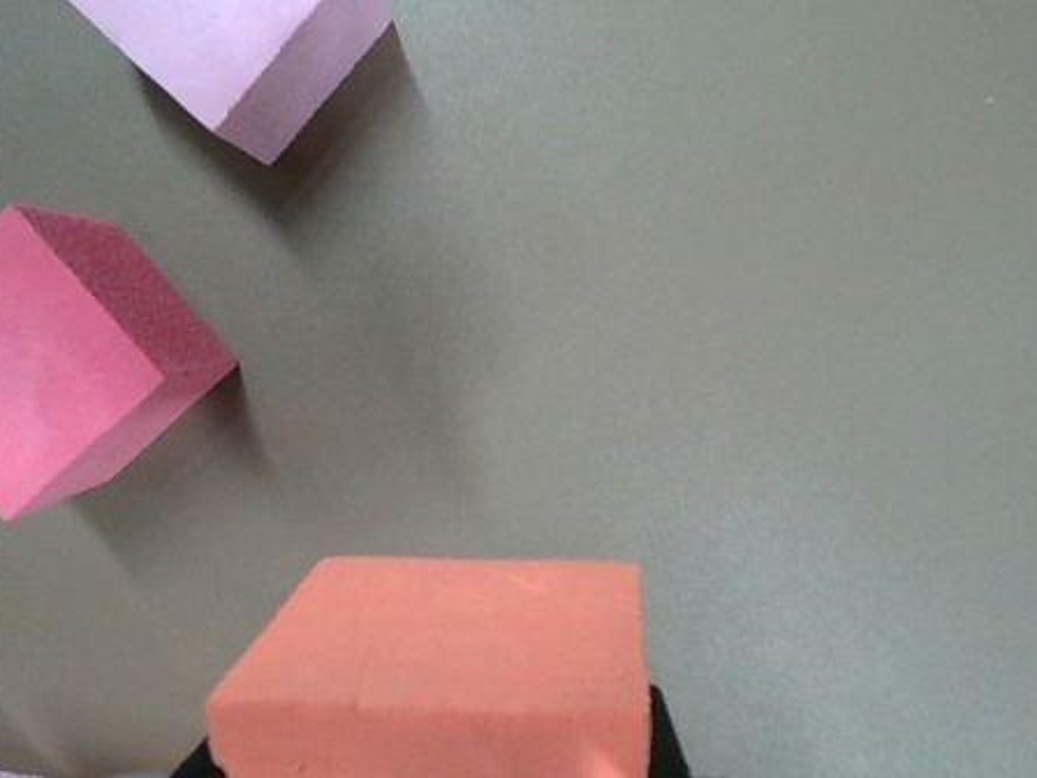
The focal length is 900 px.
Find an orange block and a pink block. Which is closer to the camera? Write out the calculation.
Orange block: pixel (434, 730), depth ≈ 11.8 cm
Pink block: pixel (47, 355), depth ≈ 23.0 cm
Comparison: 11.8 < 23.0
Closer to the camera: orange block
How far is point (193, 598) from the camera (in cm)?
30.0
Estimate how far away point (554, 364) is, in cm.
29.0
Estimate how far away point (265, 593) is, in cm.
30.0
